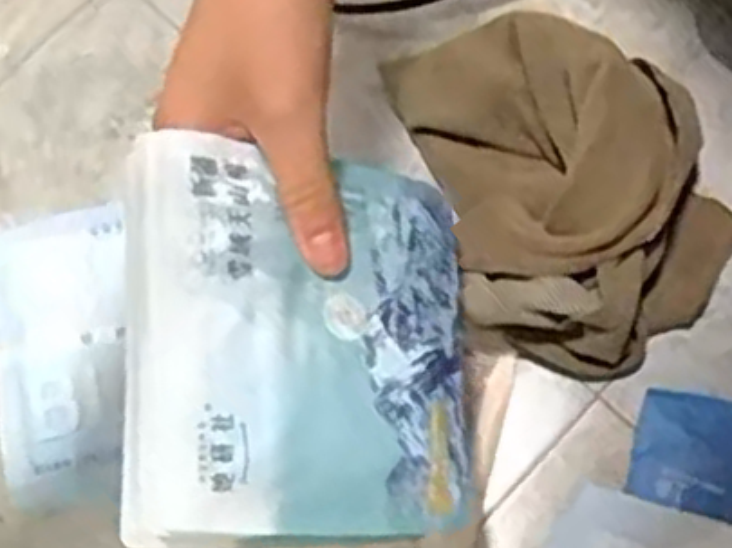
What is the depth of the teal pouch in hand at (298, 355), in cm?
38.8
